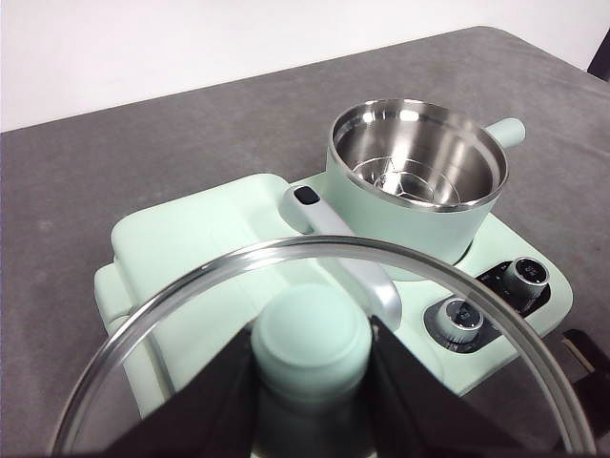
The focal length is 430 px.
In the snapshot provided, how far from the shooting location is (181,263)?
0.339 meters

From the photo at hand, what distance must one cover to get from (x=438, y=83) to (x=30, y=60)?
2.051 feet

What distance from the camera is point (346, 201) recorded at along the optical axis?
365 millimetres

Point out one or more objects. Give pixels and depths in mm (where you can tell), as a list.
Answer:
- small steamer [416, 186]: 446 mm
- glass lid [182, 320]

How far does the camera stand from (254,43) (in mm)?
699

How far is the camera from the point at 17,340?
1.229ft

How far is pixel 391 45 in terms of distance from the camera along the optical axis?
869 millimetres

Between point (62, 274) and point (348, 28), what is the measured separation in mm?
627

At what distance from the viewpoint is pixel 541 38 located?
3.838ft

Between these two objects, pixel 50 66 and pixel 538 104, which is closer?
pixel 50 66

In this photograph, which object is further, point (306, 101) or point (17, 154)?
point (306, 101)

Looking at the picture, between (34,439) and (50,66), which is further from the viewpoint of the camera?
(50,66)

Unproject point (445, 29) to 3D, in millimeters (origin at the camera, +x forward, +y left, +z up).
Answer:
(933, -286, 430)

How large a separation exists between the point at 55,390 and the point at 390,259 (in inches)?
12.23

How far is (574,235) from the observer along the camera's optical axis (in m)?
0.533

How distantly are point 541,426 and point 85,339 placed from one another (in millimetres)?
396

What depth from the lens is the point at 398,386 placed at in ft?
0.273

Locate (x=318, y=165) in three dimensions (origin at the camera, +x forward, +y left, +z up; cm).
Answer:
(58.2, -0.9, 8.6)
